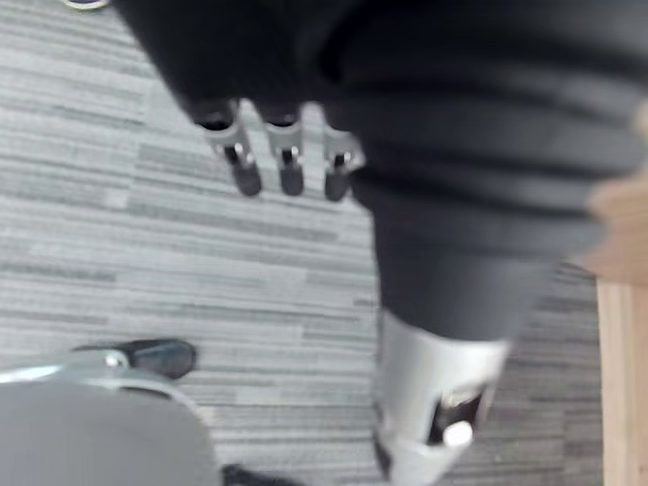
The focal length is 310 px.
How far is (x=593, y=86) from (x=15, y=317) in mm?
707

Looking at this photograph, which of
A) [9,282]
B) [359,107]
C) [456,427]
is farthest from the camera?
[9,282]

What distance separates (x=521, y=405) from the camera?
687 millimetres

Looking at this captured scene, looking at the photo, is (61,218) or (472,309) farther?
(61,218)

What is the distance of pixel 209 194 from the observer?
1.886 ft

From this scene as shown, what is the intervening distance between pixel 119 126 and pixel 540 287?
69.5 centimetres

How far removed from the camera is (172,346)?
519 mm

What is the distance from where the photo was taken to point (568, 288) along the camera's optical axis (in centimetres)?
75.7

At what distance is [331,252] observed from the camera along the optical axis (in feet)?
2.030

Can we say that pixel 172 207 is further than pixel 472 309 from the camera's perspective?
Yes

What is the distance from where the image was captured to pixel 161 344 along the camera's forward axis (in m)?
0.517

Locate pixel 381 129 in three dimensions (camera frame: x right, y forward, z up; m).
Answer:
(0.008, 0.050, 0.020)

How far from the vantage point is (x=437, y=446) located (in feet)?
0.285

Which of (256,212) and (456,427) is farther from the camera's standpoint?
(256,212)

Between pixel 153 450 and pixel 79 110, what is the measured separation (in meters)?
0.659

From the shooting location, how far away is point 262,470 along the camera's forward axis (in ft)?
1.768

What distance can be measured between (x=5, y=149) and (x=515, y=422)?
1.123m

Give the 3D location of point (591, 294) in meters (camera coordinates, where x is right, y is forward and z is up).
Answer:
(0.657, 0.773, -0.111)

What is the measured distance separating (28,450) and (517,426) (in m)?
0.840

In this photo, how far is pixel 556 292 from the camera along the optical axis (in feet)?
2.453

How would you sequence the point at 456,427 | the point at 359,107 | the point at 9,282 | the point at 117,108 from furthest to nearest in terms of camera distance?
1. the point at 117,108
2. the point at 9,282
3. the point at 456,427
4. the point at 359,107

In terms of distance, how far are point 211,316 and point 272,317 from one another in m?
0.109

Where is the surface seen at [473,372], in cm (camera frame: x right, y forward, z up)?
(3.2, 7.0, -2.8)
